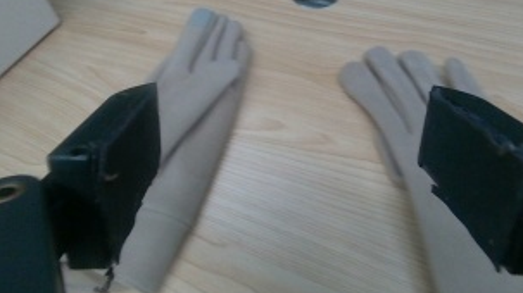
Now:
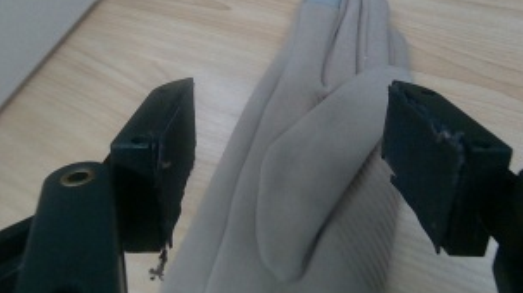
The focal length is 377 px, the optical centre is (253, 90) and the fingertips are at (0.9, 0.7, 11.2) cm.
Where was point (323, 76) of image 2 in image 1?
[191, 67]
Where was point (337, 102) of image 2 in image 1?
[193, 80]
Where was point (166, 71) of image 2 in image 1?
[97, 72]
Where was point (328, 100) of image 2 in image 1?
[188, 79]
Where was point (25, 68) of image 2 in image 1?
out of view
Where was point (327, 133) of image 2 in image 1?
[184, 97]
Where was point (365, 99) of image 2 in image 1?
[210, 78]
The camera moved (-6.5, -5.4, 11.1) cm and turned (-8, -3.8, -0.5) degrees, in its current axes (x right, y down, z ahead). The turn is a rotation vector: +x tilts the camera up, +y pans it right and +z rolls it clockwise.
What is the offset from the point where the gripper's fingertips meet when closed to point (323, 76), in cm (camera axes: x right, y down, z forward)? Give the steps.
Match in image 1: (191, 67)
Lens distortion: small
With the camera's turn undone = (191, 67) rotated by (8, 3.8, 0.5) degrees = (216, 13)
Disparity in x = 216 − 323 = -107 px
Pixels from centre = 216 − 253 = -37 px
Depth = (focal length × move right − pixels from centre × move ahead) ÷ disparity = (377 × (-6.5) − (-37) × 11.1) ÷ (-107) = (-2450.5 − (-410.7)) ÷ (-107) = -2039.8 ÷ (-107) = 19.1 cm
Right of the camera = (x − centre x) × depth ÷ focal length = (323 − 253) × 19.1 ÷ 377 = 3.5 cm
Down from the camera = (y − centre y) × depth ÷ focal length = (76 − 90) × 19.1 ÷ 377 = -0.7 cm
From the fingertips = (right, down, depth) − fingertips = (3.5, -0.7, 19.1) − (0.9, 0.7, 11.2) = (2.6, -1.4, 7.9) cm
Would the fingertips close on that exact spot? no
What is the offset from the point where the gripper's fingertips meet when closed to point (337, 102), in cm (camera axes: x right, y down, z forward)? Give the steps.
Match in image 1: (193, 80)
Lens distortion: small
With the camera's turn undone = (193, 80) rotated by (8, 3.8, 0.5) degrees = (218, 27)
Disparity in x = 218 − 337 = -119 px
Pixels from centre = 218 − 253 = -35 px
Depth = (focal length × move right − pixels from centre × move ahead) ÷ disparity = (377 × (-6.5) − (-35) × 11.1) ÷ (-119) = (-2450.5 − (-388.5)) ÷ (-119) = -2062 ÷ (-119) = 17.3 cm
Right of the camera = (x − centre x) × depth ÷ focal length = (337 − 253) × 17.3 ÷ 377 = 3.9 cm
Down from the camera = (y − centre y) × depth ÷ focal length = (102 − 90) × 17.3 ÷ 377 = 0.6 cm
From the fingertips = (right, down, depth) − fingertips = (3.9, 0.6, 17.3) − (0.9, 0.7, 11.2) = (3.0, -0.1, 6.1) cm
Would the fingertips close on that exact spot? no
